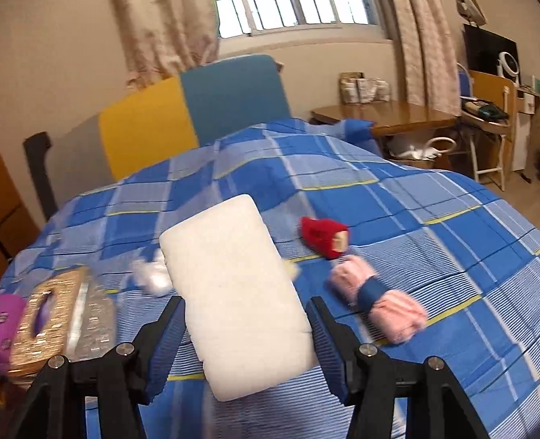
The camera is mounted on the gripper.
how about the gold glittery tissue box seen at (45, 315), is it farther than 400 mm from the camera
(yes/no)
no
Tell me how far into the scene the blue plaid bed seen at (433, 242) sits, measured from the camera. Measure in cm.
32.0 cm.
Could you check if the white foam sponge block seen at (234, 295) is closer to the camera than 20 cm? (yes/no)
yes
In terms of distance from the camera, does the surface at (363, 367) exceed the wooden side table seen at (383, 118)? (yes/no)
no
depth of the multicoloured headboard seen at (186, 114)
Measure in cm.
Around 84.1 cm.
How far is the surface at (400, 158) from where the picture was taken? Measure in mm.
I'd estimate 869 mm.
